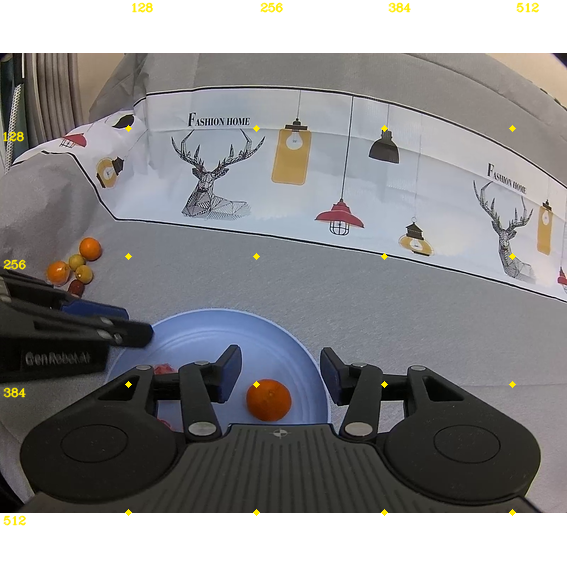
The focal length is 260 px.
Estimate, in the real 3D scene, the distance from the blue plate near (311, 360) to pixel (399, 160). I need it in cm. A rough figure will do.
40
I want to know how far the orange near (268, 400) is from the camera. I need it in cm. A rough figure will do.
20
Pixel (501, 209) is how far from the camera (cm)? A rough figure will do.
39
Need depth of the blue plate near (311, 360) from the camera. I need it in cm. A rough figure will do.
23
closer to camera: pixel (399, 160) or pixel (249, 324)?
pixel (249, 324)
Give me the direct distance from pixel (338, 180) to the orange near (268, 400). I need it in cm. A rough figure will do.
39
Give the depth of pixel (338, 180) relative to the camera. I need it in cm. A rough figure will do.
44
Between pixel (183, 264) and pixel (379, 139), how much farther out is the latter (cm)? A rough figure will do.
6
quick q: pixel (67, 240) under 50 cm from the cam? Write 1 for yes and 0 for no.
1
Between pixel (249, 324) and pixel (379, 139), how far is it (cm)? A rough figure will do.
40
